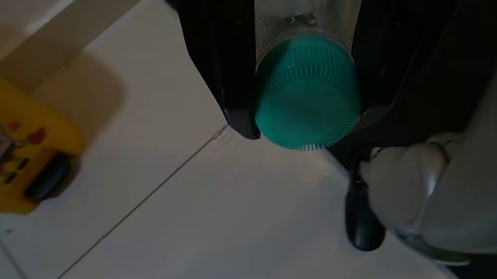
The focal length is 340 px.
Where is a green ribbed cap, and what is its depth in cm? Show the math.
Position in the image: (308, 108)
Opposite edges: (308, 35), (308, 149)
Span in the image = 149 - 35 = 114 px
Actual span ≈ 2.8 cm
Distance = focal length · actual span / span in the image = 340 · 2.8 / 114 = 8.4 cm
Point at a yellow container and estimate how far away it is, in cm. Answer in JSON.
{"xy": [37, 142], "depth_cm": 52.0}
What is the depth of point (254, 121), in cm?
8.6
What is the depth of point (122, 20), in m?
0.671
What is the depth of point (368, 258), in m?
0.540
